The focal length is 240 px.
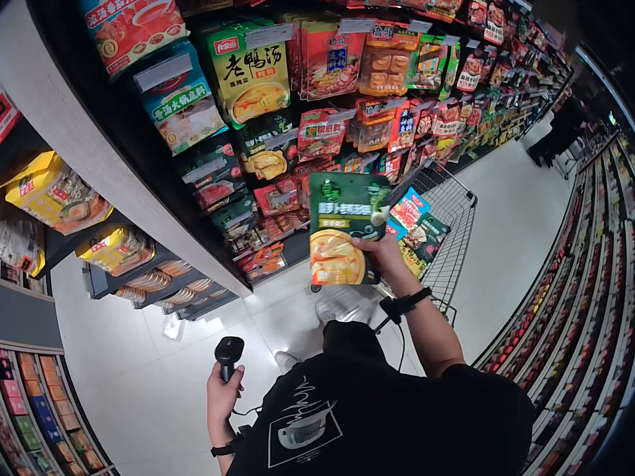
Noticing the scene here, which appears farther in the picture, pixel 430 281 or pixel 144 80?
pixel 430 281

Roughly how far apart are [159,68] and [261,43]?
0.605 feet

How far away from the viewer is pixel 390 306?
53.3cm

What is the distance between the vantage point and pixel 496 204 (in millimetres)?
1893

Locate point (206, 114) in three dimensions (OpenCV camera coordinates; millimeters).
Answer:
(-250, -288, 470)

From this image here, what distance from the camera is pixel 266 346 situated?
4.655 ft

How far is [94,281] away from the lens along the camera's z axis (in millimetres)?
563

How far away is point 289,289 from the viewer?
1.55 meters

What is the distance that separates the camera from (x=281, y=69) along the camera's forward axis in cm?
50.0

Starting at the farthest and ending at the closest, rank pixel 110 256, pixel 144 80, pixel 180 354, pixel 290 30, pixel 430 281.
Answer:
1. pixel 180 354
2. pixel 430 281
3. pixel 110 256
4. pixel 290 30
5. pixel 144 80

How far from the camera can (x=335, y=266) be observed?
0.54 meters

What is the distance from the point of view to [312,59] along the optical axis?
0.48 m

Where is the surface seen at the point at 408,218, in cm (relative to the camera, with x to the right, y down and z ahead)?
(50.4, -10.8, 127.4)

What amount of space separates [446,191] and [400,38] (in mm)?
931

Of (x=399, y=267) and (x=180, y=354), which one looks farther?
(x=180, y=354)

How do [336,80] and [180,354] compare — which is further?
[180,354]

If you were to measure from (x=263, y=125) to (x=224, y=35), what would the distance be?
0.32 meters

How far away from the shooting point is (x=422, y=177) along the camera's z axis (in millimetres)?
1301

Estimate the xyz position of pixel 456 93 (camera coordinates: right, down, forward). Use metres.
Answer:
(0.721, -0.718, 0.920)

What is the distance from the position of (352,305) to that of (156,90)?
1.60m

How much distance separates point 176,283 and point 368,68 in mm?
1103

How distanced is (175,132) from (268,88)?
0.834 ft

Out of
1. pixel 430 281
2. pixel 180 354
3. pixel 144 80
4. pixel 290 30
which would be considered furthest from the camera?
pixel 180 354
